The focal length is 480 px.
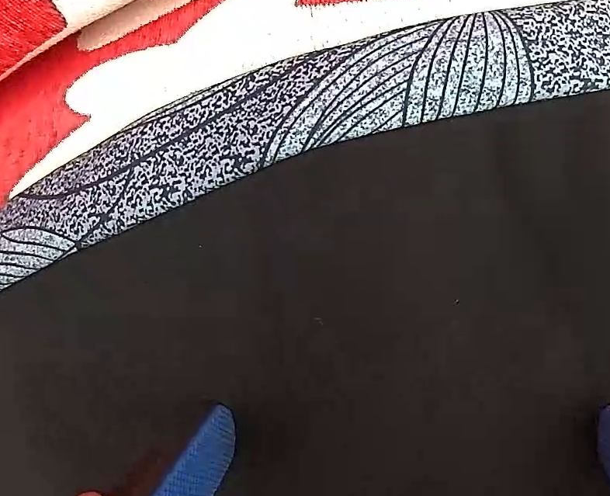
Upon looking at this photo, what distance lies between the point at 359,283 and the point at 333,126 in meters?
0.05

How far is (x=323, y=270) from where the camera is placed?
143 mm

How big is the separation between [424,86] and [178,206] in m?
0.09

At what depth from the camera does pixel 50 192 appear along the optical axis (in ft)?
0.61

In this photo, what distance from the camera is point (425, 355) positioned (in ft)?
0.41

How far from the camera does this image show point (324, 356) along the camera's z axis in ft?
0.45

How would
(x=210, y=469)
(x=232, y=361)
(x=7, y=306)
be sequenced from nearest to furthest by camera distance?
(x=210, y=469), (x=232, y=361), (x=7, y=306)

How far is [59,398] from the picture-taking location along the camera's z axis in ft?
0.56

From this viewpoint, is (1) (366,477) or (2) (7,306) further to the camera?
(2) (7,306)

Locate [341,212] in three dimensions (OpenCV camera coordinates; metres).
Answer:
(0.011, -0.011, 0.144)

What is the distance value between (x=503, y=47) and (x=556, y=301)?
85 mm

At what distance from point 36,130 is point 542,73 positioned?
209 mm

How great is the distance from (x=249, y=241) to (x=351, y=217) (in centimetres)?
3.4

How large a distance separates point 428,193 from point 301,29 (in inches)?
3.03

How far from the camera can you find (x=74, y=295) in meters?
0.18

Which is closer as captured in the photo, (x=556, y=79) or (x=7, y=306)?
(x=556, y=79)

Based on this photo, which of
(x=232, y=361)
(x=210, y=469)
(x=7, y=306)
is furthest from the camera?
(x=7, y=306)

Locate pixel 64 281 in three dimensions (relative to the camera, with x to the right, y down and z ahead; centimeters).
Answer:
(-10.1, 1.2, 18.1)

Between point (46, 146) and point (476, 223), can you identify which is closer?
point (476, 223)

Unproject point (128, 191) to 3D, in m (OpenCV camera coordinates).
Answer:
(-0.068, -0.021, 0.174)

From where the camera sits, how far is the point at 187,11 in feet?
0.58

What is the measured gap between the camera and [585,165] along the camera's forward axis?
0.402 feet

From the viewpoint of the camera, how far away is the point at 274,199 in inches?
6.03
